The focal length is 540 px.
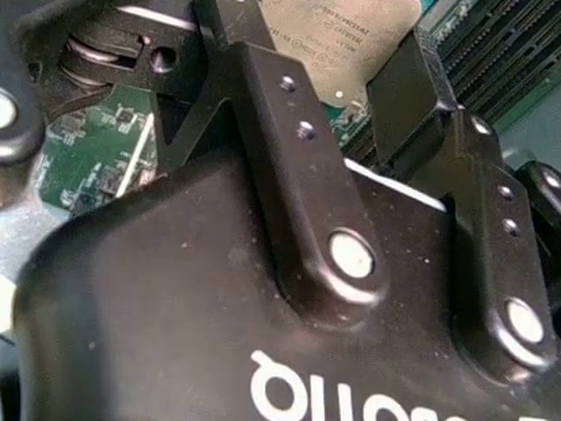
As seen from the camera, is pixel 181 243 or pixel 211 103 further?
pixel 211 103

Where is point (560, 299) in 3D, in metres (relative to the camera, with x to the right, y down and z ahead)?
(0.051, 0.016, 0.100)

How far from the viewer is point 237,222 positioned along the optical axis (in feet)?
0.220

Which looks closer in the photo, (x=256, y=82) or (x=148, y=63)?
(x=256, y=82)

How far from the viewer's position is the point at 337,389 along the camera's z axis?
0.191 ft

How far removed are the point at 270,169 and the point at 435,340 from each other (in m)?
0.030

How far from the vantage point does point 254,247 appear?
66 millimetres

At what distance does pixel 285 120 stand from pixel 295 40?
0.245ft

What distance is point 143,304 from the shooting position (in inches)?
2.12

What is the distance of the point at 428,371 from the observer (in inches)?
2.59

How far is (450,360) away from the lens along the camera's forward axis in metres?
0.069

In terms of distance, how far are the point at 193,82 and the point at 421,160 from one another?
0.167 ft

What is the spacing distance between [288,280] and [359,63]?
0.324 ft

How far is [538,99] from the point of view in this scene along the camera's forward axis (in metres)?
0.191

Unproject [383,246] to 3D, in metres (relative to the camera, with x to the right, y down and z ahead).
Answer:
(0.014, 0.005, 0.077)

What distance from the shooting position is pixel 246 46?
0.084m

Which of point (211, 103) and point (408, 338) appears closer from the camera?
point (408, 338)
